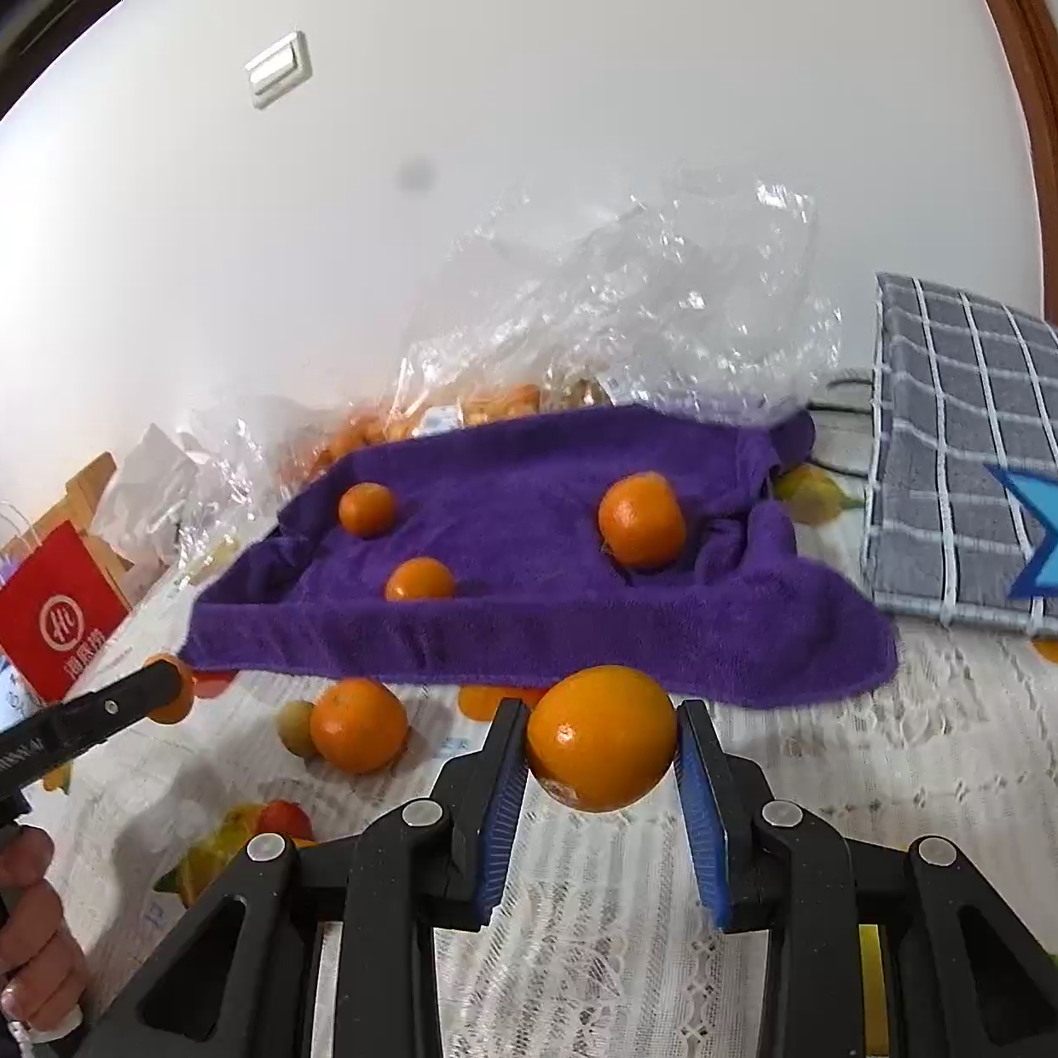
the towel near (754, 625) depth (centimetres):
17
the small orange fruit near (603, 732) physical width (centimetres):
3
